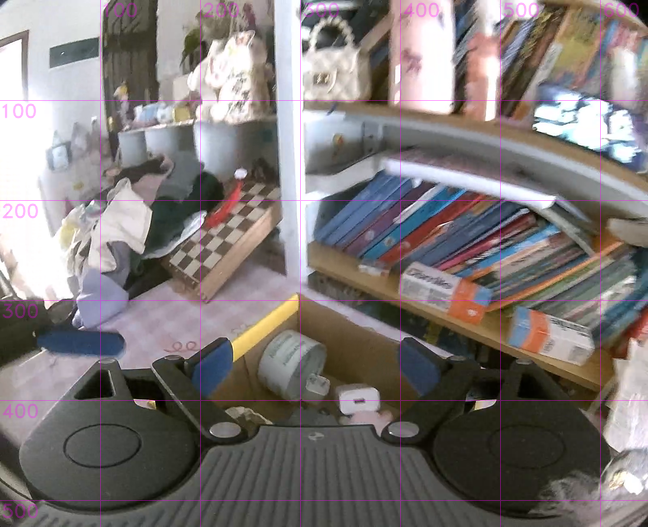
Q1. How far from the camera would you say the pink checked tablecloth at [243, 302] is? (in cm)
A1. 53.0 cm.

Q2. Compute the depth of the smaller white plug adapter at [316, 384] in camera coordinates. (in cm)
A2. 34.2 cm from the camera.

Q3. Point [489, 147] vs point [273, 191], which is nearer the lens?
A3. Going with point [489, 147].

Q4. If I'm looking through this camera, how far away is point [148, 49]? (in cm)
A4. Maybe 114.1 cm.

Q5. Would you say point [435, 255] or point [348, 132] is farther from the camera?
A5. Point [348, 132] is the farther one.

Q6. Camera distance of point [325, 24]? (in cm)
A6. Point [325, 24] sits about 35.5 cm away.

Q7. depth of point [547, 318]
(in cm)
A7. Around 35.1 cm.

